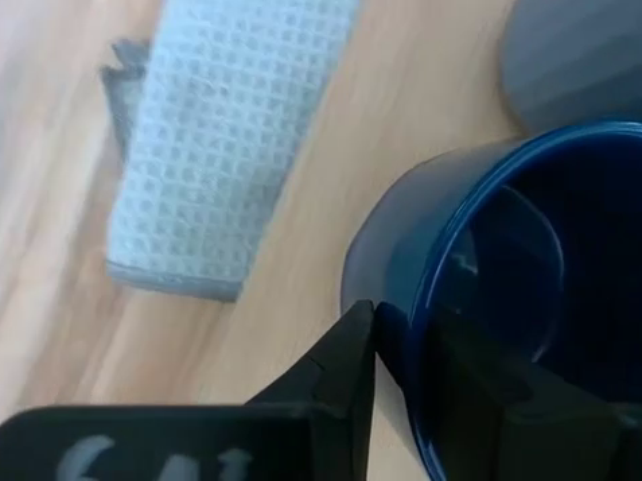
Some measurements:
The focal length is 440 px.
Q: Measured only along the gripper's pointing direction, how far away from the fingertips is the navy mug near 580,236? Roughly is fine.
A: I'd say 5 centimetres.
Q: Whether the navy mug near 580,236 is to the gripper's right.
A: Yes
